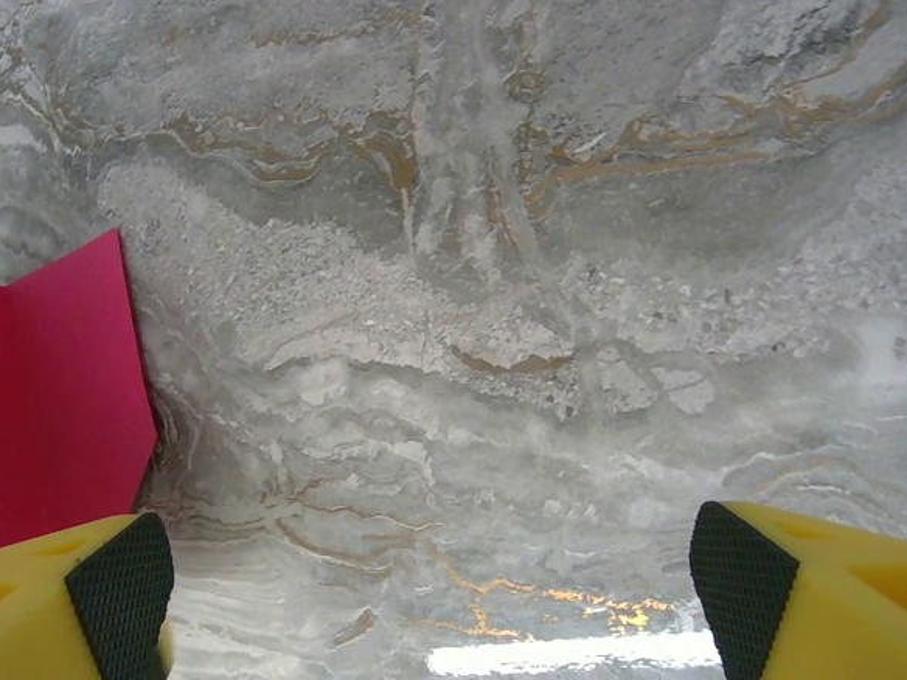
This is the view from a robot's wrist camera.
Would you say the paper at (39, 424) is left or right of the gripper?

Left

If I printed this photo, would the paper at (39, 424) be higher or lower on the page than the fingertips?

Higher

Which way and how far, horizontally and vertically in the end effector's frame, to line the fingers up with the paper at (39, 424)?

Left 19 centimeters, down 11 centimeters

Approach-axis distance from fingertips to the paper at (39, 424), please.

17 centimeters

